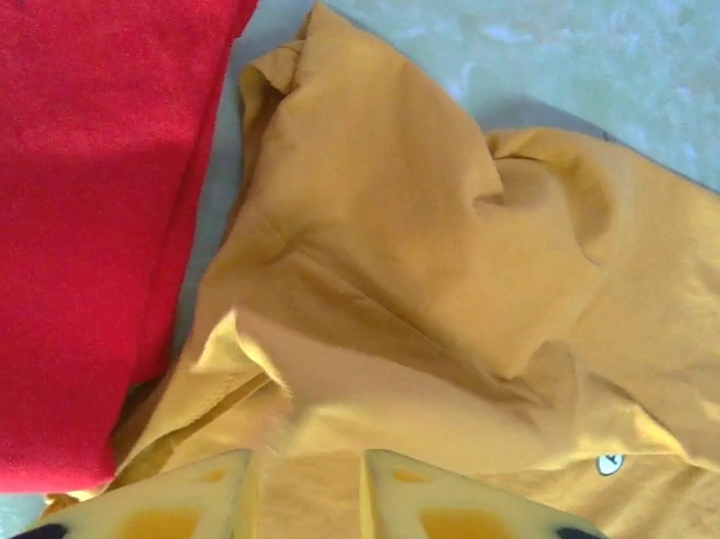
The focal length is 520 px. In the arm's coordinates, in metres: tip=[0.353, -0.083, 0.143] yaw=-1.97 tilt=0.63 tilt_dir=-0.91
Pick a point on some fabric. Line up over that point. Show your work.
Fabric: at (50, 101)
Going straight down, the gripper lands at: (219, 369)
Offset right in the image ~ -0.056 m
Offset up in the image ~ 0.086 m
Image right, in the arm's axes = (cos(yaw), sin(yaw)) = (cos(-1.97), sin(-1.97)) = (-0.389, -0.921)
Image up, in the arm's axes = (-sin(yaw), cos(yaw)) = (0.921, -0.389)
Move = offset right * image right + offset up * image up = -0.056 * (-0.389, -0.921) + 0.086 * (0.921, -0.389) = (0.101, 0.018) m
Goal = tip + move = (0.353, -0.083) + (0.101, 0.018) = (0.454, -0.065) m
Distance to move = sqrt(0.101**2 + 0.018**2) = 0.103 m
Lined up already (within 0.02 m)? 0.103 >= 0.02, so no
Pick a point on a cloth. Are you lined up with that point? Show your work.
Cloth: at (489, 308)
Going straight down, the gripper lands at: (219, 369)
Offset right in the image ~ 0.118 m
Offset up in the image ~ 0.024 m
Image right, in the arm's axes = (cos(yaw), sin(yaw)) = (cos(-1.97), sin(-1.97)) = (-0.389, -0.921)
Image up, in the arm's axes = (-sin(yaw), cos(yaw)) = (0.921, -0.389)
Move = offset right * image right + offset up * image up = 0.118 * (-0.389, -0.921) + 0.024 * (0.921, -0.389) = (-0.024, -0.118) m
Goal = tip + move = (0.353, -0.083) + (-0.024, -0.118) = (0.329, -0.201) m
Distance to move = sqrt((-0.024)**2 + (-0.118)**2) = 0.120 m
Lined up (within 0.02 m)? 0.120 >= 0.02, so no
